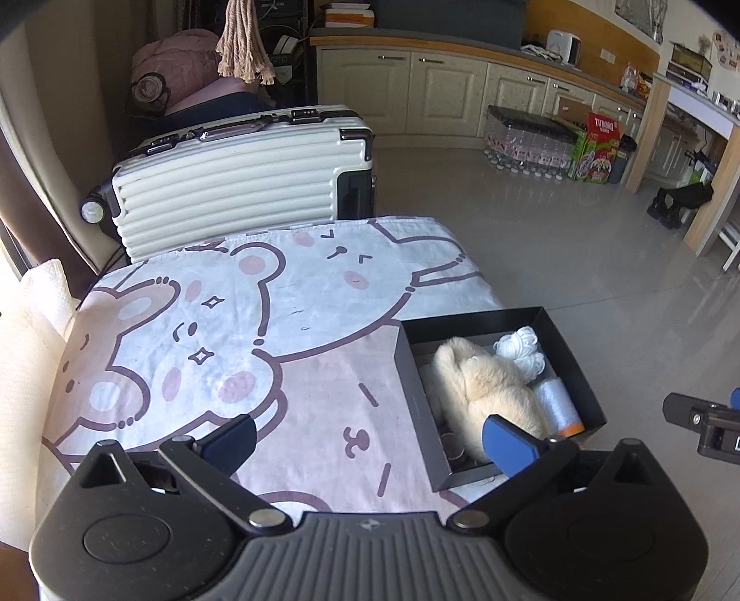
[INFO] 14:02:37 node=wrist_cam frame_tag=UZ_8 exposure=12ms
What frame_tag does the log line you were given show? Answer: The frame_tag is UZ_8.
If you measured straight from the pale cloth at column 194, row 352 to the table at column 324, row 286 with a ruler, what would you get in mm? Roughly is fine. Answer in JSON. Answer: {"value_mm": 211}
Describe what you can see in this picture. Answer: Two dark gripper arms reach over a table with a cartoon-animal cloth and an open black box holding a fluffy cream item, with a white suitcase behind it and kitchen cabinets in the background.
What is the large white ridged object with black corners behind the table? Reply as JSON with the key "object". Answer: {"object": "suitcase"}
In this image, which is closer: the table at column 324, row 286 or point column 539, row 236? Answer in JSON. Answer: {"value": "table at column 324, row 286"}
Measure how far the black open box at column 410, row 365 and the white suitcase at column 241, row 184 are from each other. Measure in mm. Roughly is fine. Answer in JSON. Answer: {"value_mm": 413}
